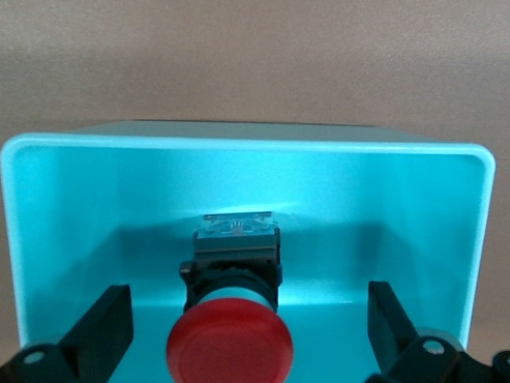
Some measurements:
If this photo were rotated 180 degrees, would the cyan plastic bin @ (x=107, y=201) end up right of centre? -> yes
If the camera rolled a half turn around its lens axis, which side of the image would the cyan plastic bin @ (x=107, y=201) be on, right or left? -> right
